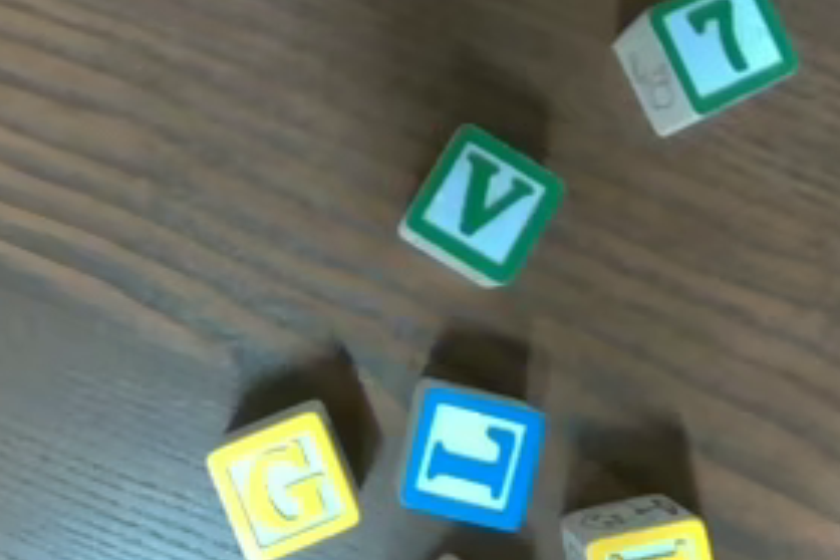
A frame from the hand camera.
Operator: Is the yellow block at pixel (x=278, y=471) thinner than 0.02 m across? Return JSON.
Robot: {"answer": false}
Operator: Is the blue block at pixel (x=471, y=459) to the right of the yellow block at pixel (x=278, y=471) or to the left of it, in the image? Return JSON.
Robot: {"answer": "right"}
Operator: In terms of width, is the blue block at pixel (x=471, y=459) smaller than 0.05 m? Return JSON.
Robot: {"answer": true}
